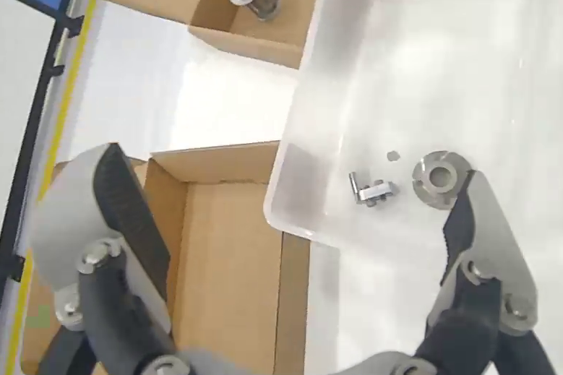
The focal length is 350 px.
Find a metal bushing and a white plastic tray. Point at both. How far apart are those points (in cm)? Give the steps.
Metal bushing: at (440, 174), depth ~ 31.7 cm
White plastic tray: at (427, 34), depth ~ 35.6 cm
Offset in the image plane ~ 14.4 cm
Depth offset = 35.6 - 31.7 = 3.9 cm
Distance = sqrt(offset in the image plane**2 + depth offset**2) = sqrt(14.4**2 + 3.9**2) = 14.9 cm
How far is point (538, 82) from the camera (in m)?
0.298
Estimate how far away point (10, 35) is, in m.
1.755
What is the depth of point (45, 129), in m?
1.892
